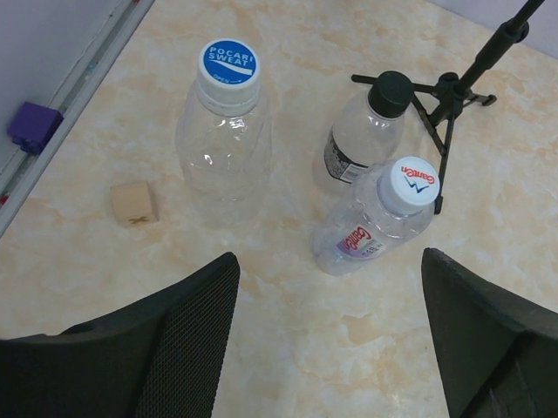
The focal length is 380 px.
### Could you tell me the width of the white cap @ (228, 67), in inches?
1.1 inches.

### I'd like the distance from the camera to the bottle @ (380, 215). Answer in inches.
9.1 inches.

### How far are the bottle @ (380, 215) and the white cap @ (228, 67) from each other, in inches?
4.7 inches.

